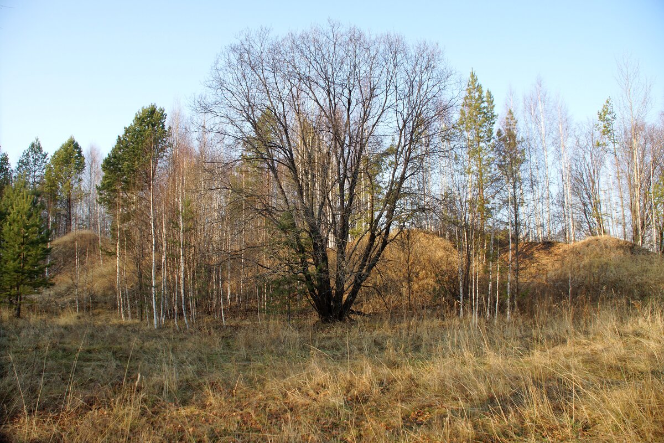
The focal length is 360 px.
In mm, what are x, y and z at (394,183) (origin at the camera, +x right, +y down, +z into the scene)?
(2131, -1305, 12148)

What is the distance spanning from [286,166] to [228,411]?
9311 mm

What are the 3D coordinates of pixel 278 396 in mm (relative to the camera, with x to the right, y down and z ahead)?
(-743, 2428, 4980)

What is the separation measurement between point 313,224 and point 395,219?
2.71m

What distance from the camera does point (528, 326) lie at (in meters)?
9.02

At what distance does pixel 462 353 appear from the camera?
629 centimetres

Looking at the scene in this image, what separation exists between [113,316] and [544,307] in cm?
2110

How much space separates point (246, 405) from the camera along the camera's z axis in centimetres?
478

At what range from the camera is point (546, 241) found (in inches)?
895

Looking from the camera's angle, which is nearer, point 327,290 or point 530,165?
point 327,290

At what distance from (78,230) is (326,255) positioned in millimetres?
30812

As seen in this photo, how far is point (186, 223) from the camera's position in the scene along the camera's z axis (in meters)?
16.0

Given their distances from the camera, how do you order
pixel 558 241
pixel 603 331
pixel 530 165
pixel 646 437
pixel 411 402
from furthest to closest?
pixel 558 241
pixel 530 165
pixel 603 331
pixel 411 402
pixel 646 437

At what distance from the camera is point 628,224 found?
25656 millimetres

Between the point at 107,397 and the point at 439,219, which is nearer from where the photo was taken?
the point at 107,397

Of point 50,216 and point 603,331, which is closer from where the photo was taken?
point 603,331

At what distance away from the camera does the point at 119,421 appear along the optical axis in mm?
4316

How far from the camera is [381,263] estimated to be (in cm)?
1333

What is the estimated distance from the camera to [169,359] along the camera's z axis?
7.07 m

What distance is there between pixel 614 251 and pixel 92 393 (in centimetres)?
2302

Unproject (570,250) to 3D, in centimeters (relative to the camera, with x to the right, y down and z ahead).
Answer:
(1354, 162, 2036)

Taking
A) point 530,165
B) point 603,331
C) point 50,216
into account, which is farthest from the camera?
point 50,216

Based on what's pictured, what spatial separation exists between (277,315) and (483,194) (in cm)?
964
